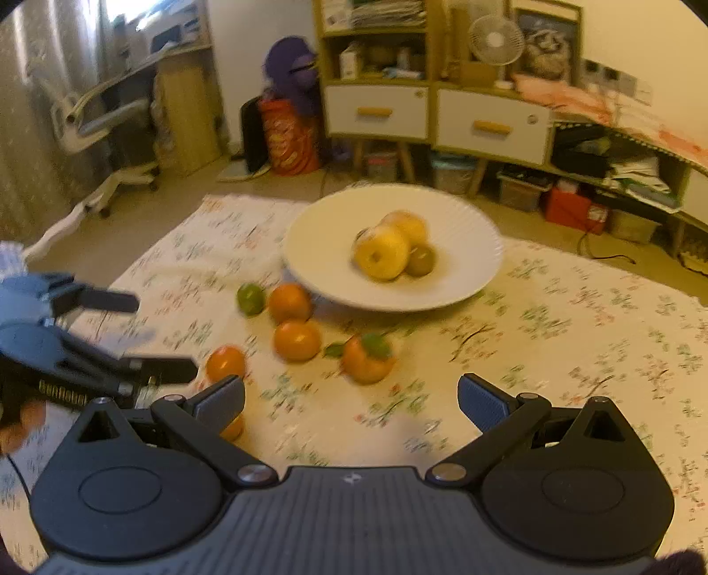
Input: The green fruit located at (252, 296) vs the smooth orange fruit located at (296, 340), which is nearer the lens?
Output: the smooth orange fruit
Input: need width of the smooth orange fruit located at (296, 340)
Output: 3.9 cm
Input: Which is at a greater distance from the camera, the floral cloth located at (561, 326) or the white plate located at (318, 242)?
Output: the white plate
